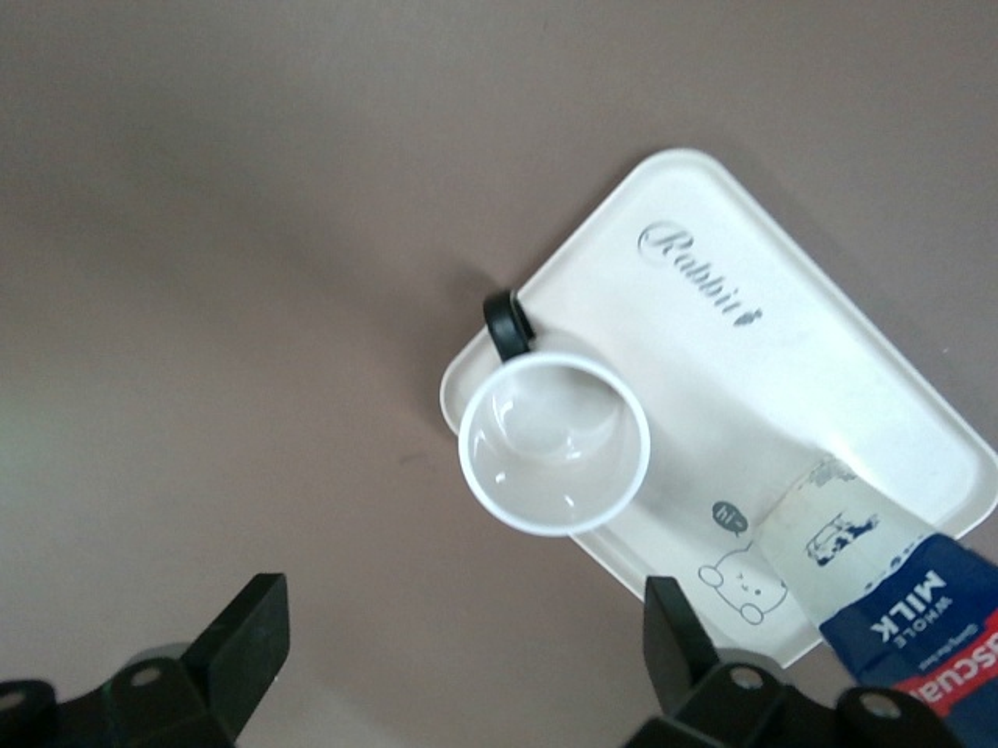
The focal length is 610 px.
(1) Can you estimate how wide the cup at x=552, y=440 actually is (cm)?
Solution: 9.0 cm
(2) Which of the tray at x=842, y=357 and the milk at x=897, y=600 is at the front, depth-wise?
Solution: the milk
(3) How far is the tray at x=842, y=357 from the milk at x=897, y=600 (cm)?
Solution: 15.3 cm
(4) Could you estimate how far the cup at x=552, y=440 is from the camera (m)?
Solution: 0.391 m
